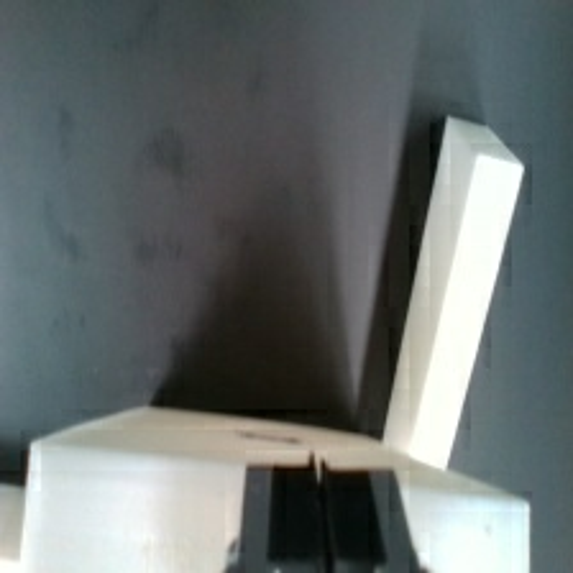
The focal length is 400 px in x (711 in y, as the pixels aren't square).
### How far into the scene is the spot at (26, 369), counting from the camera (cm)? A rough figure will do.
Looks like 20 centimeters.

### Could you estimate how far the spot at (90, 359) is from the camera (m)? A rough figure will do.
It's roughly 0.21 meters from the lens.

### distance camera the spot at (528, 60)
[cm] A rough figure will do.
18 centimeters, roughly.

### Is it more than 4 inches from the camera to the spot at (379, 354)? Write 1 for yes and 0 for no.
1

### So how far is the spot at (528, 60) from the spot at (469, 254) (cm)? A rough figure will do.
About 6 centimeters.

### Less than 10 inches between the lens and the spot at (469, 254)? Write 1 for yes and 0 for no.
1

